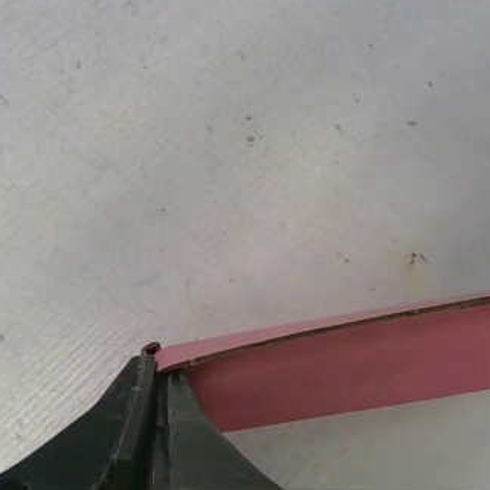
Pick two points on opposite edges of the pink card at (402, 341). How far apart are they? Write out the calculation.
Real size ≈ 2.6 cm
Edge pixels: (397, 307), (413, 400)
Size in the image = √((413 − 397)² + (400 − 307)²) = 94 px
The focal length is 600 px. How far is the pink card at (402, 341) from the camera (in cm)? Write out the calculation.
Depth = focal length × real size / size in the image = 600 × 2.6 / 94 = 16.6 cm
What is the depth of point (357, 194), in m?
0.252
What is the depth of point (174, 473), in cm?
8.1
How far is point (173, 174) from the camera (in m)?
0.252
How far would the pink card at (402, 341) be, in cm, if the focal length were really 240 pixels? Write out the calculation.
Depth = focal length × real size / size in the image = 240 × 2.6 / 94 = 6.6 cm
